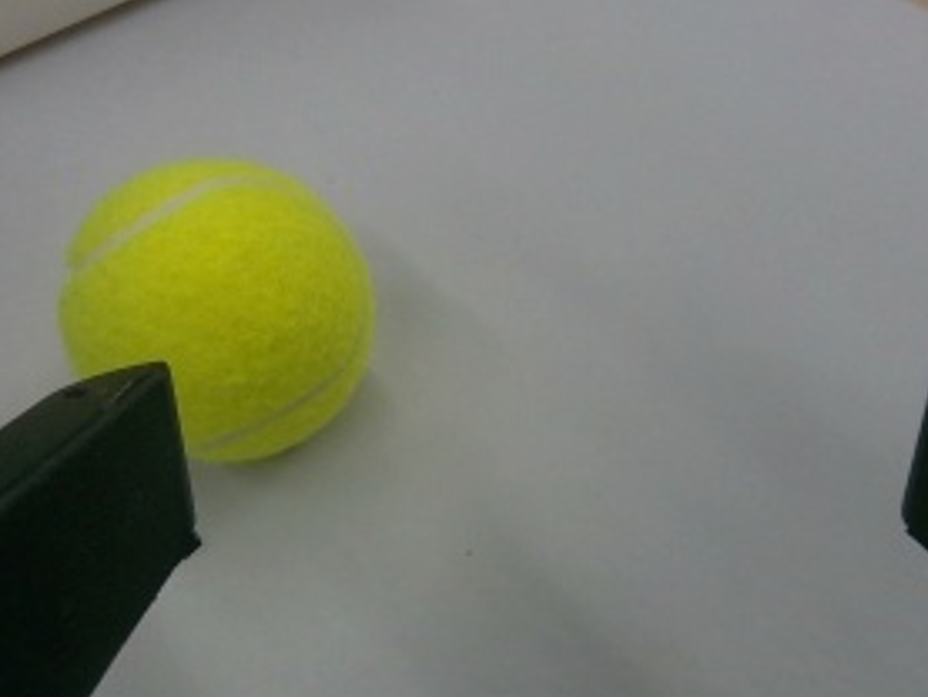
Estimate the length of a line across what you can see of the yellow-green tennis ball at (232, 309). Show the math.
Physical size ~ 6.5 cm
Edges: (95, 206), (349, 397)
Apparent size = sqrt((349 - 95)**2 + (397 - 206)**2) = 318 px
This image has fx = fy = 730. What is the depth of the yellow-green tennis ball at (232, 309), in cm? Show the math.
Depth = focal length * physical size / apparent size = 730 * 6.5 / 318 = 14.9 cm
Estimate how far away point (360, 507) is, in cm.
17.9
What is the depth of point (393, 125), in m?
0.261
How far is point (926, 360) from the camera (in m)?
0.207
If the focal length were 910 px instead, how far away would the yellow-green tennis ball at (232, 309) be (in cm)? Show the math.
Depth = focal length * physical size / apparent size = 910 * 6.5 / 318 = 18.6 cm
